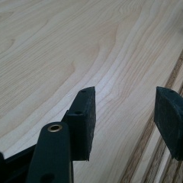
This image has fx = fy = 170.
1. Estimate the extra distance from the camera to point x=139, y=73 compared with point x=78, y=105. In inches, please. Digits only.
4.5
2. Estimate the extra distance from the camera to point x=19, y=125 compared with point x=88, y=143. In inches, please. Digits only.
3.2
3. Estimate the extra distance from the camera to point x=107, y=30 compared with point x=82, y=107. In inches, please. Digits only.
6.8
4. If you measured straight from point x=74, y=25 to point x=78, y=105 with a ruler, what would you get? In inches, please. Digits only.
8.3
